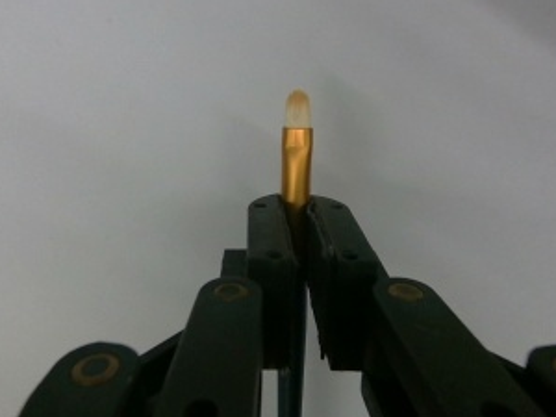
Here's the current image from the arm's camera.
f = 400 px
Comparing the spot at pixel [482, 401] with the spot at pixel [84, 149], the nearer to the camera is the spot at pixel [482, 401].
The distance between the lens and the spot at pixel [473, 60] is 12.2 centimeters.
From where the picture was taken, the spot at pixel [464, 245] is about 13.6 centimeters away.
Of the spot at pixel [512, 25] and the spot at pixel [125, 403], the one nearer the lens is the spot at pixel [125, 403].
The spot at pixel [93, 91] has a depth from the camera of 12.3 centimeters.
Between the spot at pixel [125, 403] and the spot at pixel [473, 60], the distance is 12.7 centimeters.
